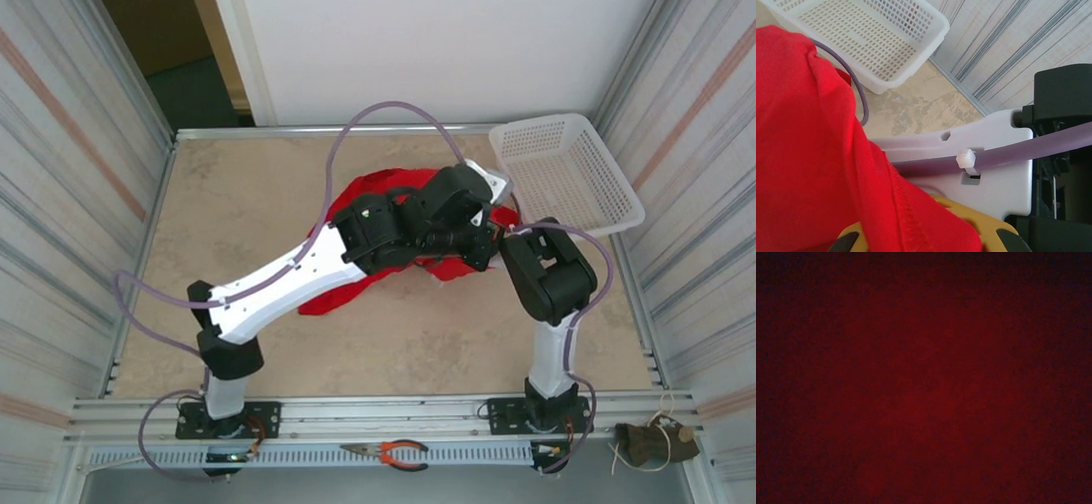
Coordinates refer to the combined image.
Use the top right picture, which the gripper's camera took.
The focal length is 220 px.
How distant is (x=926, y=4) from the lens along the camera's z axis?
1.675 ft

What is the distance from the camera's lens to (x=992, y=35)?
0.50 meters

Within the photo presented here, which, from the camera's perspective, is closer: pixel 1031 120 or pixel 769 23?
pixel 1031 120

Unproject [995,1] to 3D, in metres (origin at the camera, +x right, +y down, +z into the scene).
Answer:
(0.151, -0.264, 0.455)

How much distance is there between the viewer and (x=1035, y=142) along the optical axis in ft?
0.26

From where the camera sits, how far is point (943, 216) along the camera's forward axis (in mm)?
71

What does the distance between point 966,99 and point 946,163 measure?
1.644 ft

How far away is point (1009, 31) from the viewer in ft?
1.55

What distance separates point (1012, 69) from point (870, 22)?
380mm

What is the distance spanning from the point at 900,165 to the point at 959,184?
0.03 m

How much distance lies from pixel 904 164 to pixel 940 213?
43mm

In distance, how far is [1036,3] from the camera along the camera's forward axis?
40.9cm

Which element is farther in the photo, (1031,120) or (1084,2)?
(1084,2)

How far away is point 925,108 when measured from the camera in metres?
0.53

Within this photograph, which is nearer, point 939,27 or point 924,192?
point 924,192

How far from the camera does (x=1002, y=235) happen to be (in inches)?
2.37

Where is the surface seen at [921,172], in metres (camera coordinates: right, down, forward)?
(-0.001, 0.023, 0.106)
